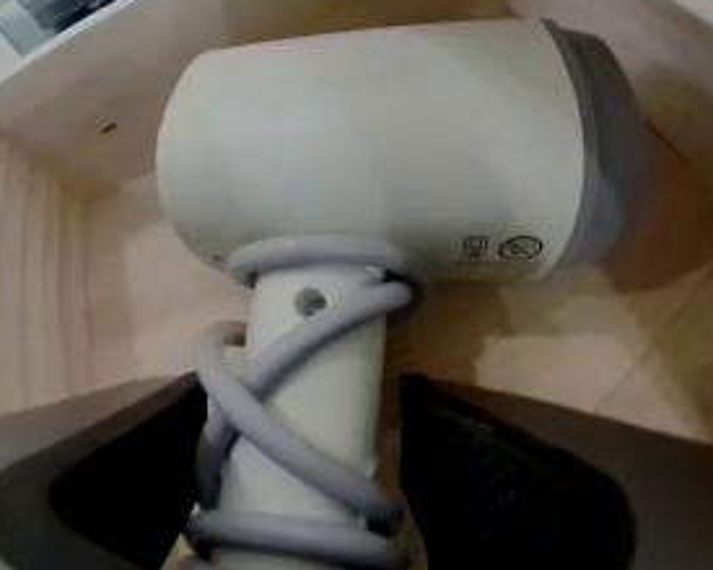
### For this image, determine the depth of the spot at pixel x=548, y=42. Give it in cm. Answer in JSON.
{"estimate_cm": 8.5}

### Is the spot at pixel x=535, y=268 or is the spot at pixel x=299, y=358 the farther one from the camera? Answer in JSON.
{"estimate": "spot at pixel x=535, y=268"}

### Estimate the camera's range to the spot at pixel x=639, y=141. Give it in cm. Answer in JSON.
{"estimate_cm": 9.0}

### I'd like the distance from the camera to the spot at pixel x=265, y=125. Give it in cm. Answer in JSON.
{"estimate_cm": 8.4}

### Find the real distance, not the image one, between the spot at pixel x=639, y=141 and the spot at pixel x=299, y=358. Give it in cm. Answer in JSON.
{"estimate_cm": 10.2}

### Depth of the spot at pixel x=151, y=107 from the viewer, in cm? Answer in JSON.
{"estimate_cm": 13.3}

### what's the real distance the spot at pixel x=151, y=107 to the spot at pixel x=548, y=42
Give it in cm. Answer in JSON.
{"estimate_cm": 14.4}

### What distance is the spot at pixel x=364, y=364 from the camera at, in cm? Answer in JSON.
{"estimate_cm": 8.7}

